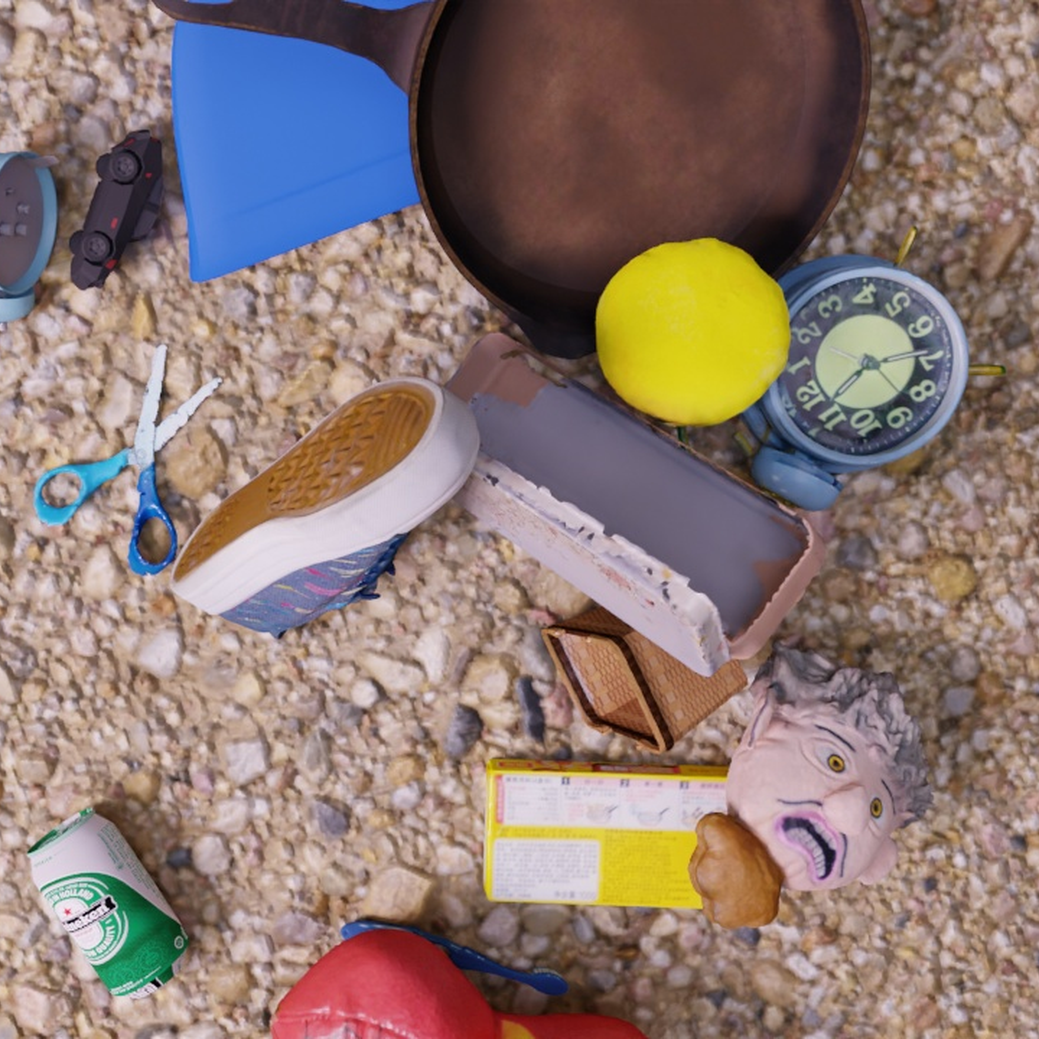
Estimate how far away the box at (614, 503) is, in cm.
64.7
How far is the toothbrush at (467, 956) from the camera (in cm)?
75.3
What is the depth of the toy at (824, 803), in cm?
68.5
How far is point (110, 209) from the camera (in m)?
0.70
